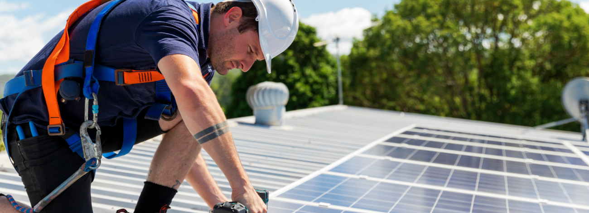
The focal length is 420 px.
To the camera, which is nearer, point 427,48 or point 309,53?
point 427,48

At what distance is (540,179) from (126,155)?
442 cm

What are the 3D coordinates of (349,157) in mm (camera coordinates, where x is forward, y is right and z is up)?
(5047, 659, -611)

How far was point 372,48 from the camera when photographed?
30.3 m

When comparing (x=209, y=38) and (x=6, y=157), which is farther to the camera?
(x=6, y=157)

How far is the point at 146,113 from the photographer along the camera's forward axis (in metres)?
2.38

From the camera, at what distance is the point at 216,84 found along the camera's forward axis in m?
52.4

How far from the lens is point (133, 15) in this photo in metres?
1.86

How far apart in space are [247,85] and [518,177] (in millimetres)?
30593

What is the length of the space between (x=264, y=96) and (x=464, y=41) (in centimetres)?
2127

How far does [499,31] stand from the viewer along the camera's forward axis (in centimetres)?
2678

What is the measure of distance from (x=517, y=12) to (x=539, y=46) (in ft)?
8.07

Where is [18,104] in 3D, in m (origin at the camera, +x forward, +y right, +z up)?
(2.11, -1.38, 0.01)

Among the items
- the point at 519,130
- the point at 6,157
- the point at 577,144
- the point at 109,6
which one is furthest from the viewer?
the point at 519,130

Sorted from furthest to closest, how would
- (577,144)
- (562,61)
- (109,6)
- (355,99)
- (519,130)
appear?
(355,99)
(562,61)
(519,130)
(577,144)
(109,6)

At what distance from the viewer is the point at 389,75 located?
30.8m

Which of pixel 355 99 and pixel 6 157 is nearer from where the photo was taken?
pixel 6 157

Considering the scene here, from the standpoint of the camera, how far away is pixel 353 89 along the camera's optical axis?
109 ft

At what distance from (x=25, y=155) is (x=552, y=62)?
1127 inches

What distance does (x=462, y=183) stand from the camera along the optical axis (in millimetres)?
3869

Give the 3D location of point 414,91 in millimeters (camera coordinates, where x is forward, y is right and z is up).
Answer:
(31266, 8893, 1126)

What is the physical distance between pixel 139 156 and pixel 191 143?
2591 mm

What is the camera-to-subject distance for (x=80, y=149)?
2141 mm
